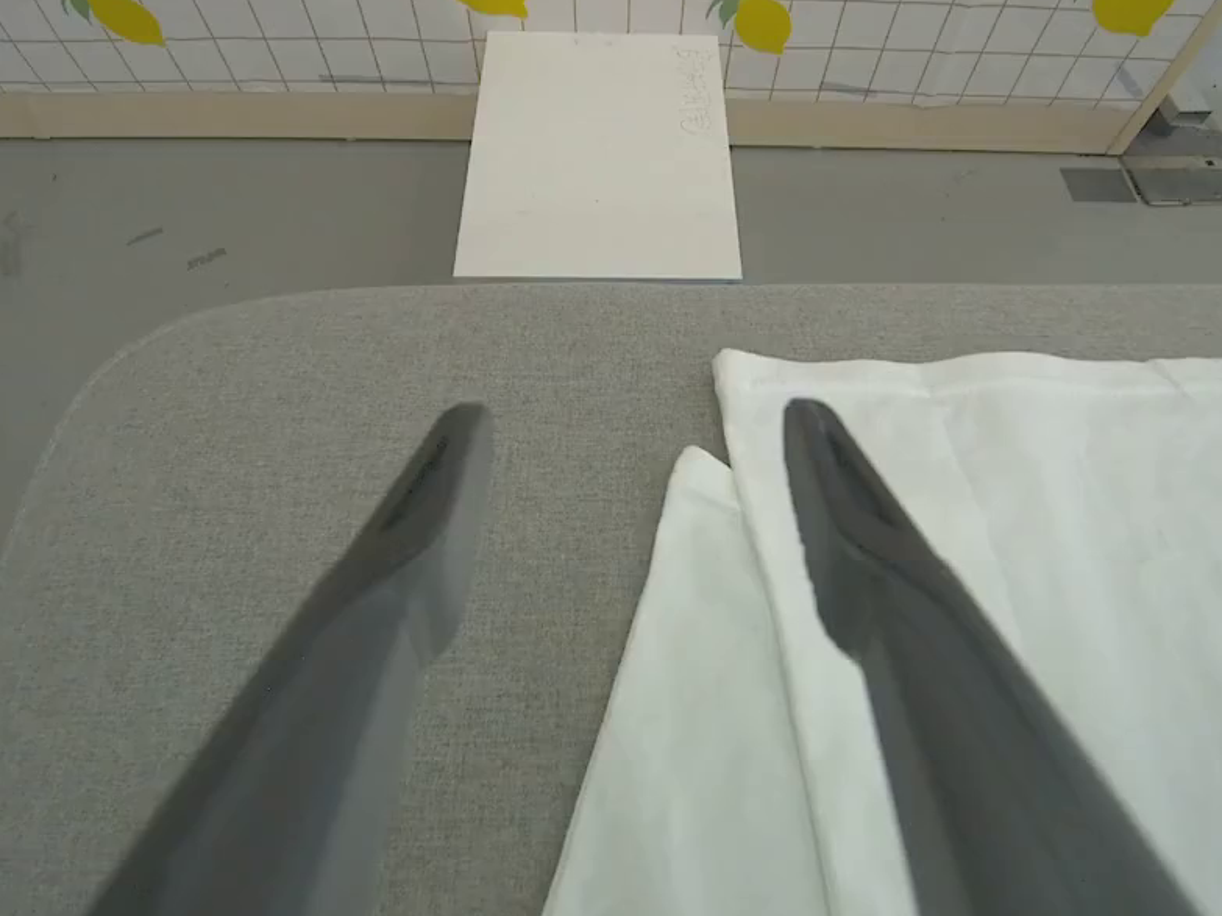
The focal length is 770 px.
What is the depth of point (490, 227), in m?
0.614
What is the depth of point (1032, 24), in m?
0.713
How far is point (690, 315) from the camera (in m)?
0.312
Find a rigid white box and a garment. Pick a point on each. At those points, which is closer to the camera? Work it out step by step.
Rigid white box: at (598, 147), depth ≈ 65.7 cm
Garment: at (1175, 584), depth ≈ 24.1 cm
Depths: 24.1 < 65.7
Closer: garment
